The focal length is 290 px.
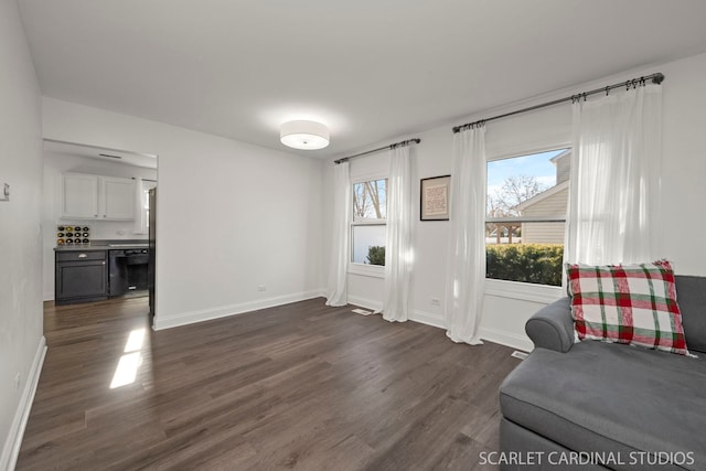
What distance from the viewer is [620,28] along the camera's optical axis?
189cm

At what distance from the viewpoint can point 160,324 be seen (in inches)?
141

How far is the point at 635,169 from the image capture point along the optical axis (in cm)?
233

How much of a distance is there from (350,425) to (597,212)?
2.63 metres

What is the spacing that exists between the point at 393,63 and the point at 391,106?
0.81 metres

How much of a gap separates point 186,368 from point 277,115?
275 centimetres

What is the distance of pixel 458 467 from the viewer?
1507 millimetres

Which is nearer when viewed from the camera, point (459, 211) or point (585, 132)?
point (585, 132)

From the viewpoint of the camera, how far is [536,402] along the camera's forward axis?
1.33 metres

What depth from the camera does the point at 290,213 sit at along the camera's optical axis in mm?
4957

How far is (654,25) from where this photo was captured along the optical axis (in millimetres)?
1874

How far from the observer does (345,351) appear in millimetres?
2949

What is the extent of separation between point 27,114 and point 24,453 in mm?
2222

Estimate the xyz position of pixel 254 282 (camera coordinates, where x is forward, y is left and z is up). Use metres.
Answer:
(4.52, 1.55, -0.75)

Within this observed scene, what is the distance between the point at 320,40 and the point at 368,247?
3.25 metres

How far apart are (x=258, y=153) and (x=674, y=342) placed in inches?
190

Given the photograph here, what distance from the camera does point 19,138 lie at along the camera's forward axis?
1825 millimetres

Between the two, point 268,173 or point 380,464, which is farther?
point 268,173

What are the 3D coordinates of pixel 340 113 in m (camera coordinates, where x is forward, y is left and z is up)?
(3.27, 0.14, 1.39)

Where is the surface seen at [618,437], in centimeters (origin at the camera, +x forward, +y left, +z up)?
(112, -103, -78)

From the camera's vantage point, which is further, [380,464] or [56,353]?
[56,353]

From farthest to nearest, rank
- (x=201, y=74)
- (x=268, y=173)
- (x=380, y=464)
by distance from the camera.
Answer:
1. (x=268, y=173)
2. (x=201, y=74)
3. (x=380, y=464)

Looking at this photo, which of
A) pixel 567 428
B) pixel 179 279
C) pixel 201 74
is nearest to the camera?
pixel 567 428
